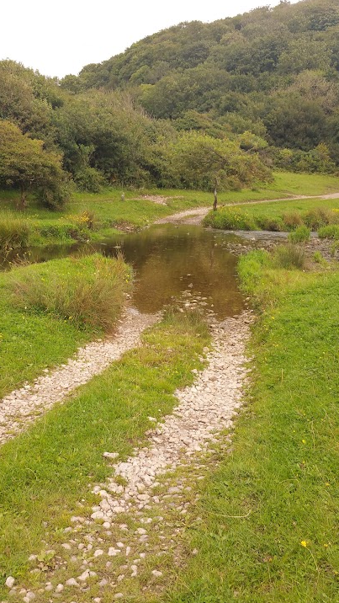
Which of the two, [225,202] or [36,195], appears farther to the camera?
[225,202]

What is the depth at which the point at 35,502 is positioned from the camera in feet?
19.4

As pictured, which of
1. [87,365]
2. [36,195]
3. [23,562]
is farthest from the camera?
[36,195]

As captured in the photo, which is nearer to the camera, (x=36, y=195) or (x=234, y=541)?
(x=234, y=541)

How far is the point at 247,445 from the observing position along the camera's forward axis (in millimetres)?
7166

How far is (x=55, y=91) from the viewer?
4336 cm

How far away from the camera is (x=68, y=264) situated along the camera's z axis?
17.8 m

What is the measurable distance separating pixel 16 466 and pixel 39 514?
1.10 metres

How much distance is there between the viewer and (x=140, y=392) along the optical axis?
9.09m

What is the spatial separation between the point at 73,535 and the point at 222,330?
9.04 metres

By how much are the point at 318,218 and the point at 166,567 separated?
30691 millimetres

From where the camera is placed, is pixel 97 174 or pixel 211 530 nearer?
pixel 211 530

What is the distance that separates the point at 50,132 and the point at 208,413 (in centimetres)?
3338

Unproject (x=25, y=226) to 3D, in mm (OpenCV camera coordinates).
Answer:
(-8239, -4300, 22552)

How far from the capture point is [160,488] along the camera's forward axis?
6.51 m

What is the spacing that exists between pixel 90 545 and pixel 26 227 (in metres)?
20.1

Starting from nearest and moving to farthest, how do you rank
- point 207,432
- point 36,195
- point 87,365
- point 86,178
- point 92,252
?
point 207,432 → point 87,365 → point 92,252 → point 36,195 → point 86,178

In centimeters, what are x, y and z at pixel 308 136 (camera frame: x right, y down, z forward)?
(2584, -3076, 7424)

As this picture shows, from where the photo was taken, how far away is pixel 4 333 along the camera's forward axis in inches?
432

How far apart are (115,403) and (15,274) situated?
8.64 metres

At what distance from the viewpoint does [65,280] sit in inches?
561

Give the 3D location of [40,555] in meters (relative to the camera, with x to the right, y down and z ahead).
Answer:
(-1.69, 3.34, 5.08)

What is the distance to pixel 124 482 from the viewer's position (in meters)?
6.54
